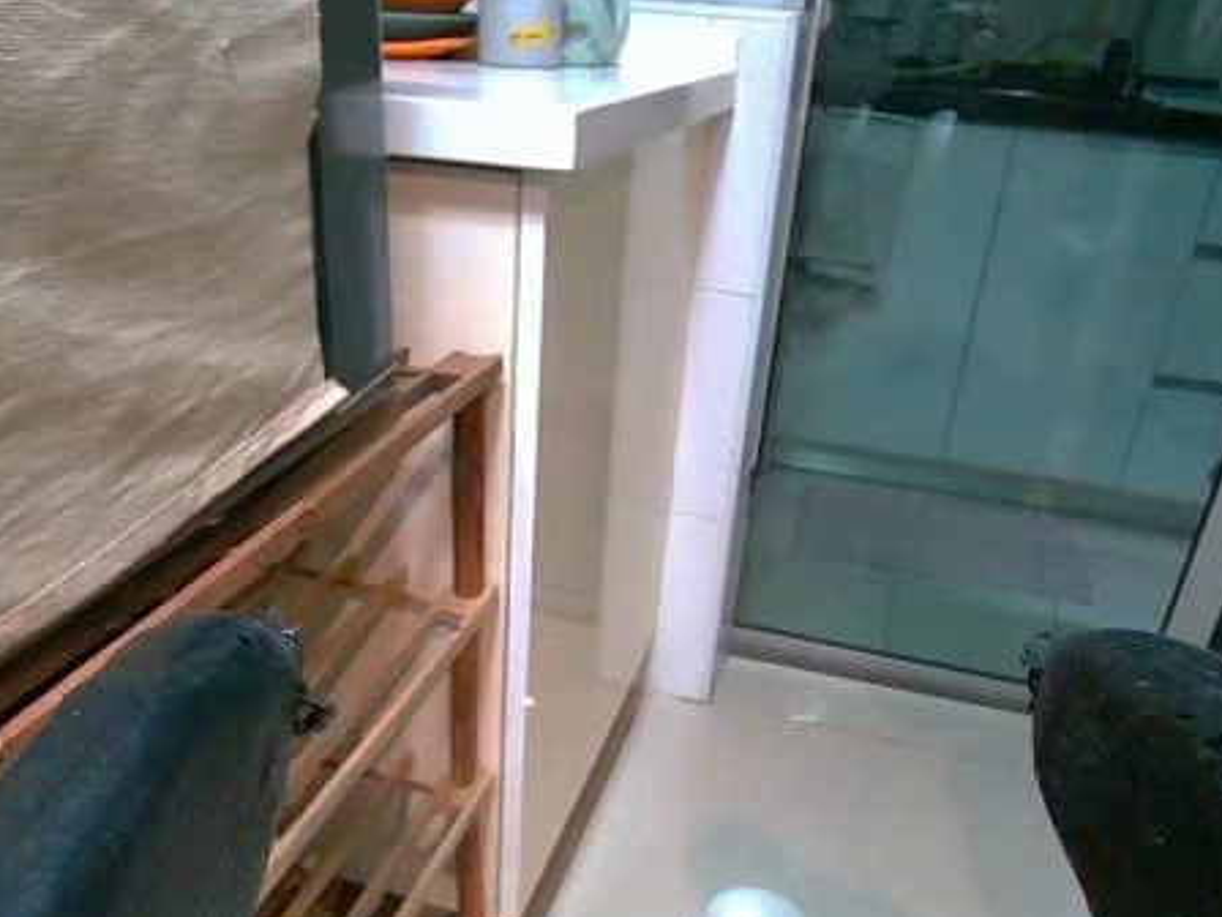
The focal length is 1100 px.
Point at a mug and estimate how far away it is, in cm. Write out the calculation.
Pixel: (516, 1)
Endpoints: (481, 20), (563, 20)
Size in pixels = 563 − 481 = 82 px
Physical size ≈ 7.3 cm
Depth = focal length × physical size ÷ size in pixels = 1100 × 7.3 ÷ 82 = 97.9 cm
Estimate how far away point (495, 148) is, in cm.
69.2
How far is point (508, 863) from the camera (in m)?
0.96
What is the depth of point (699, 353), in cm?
118.2
